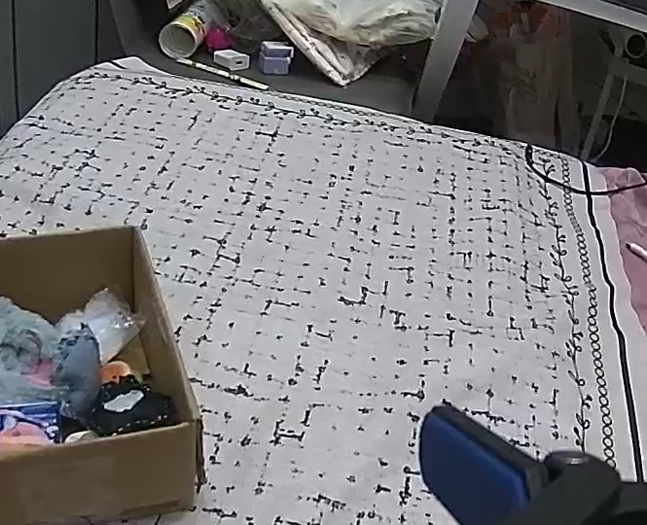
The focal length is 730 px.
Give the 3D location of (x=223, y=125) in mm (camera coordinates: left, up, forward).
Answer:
(121, 168, 874)

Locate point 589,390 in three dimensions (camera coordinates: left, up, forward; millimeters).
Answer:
(-239, -112, 609)

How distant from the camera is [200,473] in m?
0.440

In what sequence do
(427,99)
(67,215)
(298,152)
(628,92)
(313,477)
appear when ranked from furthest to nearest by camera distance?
(628,92) > (427,99) > (298,152) > (67,215) > (313,477)

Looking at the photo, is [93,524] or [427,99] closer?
[93,524]

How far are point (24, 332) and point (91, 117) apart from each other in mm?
446

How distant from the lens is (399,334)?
62.1 cm

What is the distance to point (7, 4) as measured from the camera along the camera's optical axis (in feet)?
4.768

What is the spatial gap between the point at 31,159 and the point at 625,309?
65.9 centimetres

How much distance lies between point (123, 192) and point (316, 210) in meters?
0.203

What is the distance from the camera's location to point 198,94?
0.927 meters

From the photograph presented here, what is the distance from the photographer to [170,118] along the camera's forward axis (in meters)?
0.867

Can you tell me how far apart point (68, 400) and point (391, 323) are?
293 millimetres

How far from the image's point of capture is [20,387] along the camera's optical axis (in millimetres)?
447

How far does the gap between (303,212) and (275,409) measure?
0.271m

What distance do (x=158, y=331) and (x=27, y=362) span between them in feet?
0.309

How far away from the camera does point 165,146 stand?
815 millimetres

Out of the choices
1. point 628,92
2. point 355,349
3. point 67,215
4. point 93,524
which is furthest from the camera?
point 628,92

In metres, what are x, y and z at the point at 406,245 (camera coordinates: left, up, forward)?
(-0.084, 0.017, 0.731)

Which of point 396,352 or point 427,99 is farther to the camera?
point 427,99

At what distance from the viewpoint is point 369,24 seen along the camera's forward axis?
1096mm

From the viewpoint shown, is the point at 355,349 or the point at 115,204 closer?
the point at 355,349

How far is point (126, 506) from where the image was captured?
16.75 inches
